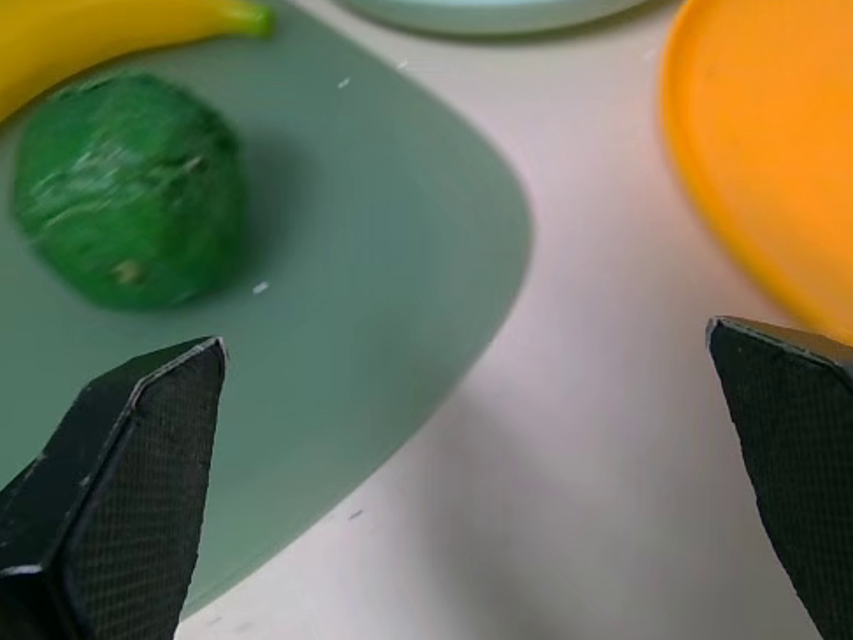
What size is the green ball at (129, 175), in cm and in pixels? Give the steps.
Actual size ≈ 6.0 cm
Opposite edges: (129, 72), (129, 307)
Apparent size = 307 − 72 = 235 px
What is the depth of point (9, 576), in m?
0.054
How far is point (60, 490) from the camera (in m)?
0.061
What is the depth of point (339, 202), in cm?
21.1
